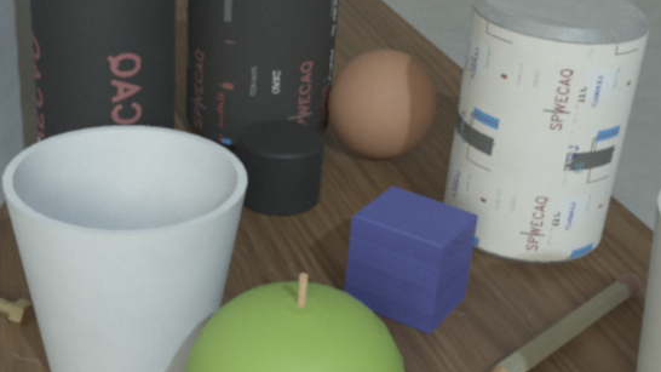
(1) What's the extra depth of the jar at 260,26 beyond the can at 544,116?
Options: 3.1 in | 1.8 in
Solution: 3.1 in
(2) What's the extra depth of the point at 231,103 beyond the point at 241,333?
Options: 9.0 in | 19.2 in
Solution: 9.0 in
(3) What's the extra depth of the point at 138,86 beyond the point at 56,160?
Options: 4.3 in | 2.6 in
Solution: 2.6 in
